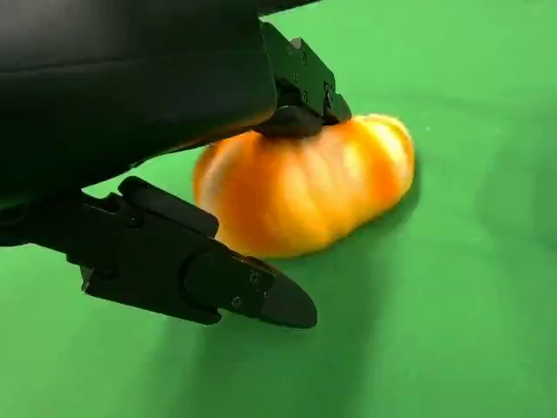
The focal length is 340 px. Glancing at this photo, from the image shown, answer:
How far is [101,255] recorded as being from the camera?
0.08 m

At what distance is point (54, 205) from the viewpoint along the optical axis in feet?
0.24

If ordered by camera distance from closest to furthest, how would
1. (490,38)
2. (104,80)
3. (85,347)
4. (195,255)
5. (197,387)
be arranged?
(104,80), (195,255), (197,387), (85,347), (490,38)

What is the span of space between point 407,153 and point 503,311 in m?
0.07

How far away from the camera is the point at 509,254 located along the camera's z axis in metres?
0.12

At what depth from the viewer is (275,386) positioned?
11.6cm

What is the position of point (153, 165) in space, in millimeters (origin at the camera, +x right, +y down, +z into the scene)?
(-103, -36, 273)

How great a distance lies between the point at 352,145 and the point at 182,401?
0.12m

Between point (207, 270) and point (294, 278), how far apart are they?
6.1 cm

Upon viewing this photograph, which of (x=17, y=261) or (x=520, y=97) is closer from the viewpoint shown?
(x=520, y=97)

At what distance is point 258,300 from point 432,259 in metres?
0.07

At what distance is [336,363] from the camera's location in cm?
11.4

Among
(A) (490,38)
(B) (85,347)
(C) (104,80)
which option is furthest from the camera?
(A) (490,38)

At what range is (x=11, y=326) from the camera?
0.20 meters

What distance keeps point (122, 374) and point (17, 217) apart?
10.3 centimetres

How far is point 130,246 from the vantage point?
0.267 ft

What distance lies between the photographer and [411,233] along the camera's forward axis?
0.14 meters

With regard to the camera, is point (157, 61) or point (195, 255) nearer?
point (157, 61)

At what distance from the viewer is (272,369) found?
121mm

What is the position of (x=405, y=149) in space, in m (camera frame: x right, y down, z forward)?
(0.050, -0.025, 0.142)

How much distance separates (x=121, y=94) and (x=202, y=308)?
0.191ft

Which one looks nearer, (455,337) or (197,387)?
(455,337)

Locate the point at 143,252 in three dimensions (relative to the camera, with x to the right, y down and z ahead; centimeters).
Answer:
(-3.4, 1.0, 8.3)
